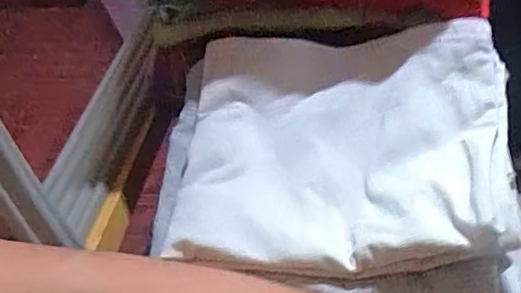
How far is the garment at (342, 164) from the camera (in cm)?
37.3
